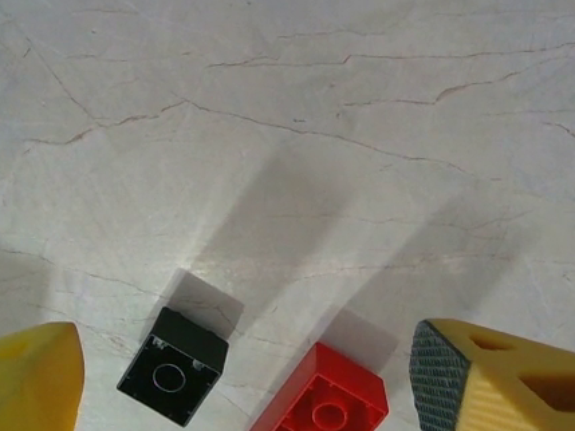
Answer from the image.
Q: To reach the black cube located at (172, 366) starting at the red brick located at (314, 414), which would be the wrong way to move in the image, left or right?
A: right
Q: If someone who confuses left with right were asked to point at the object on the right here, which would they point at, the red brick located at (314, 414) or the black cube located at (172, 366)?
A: the black cube
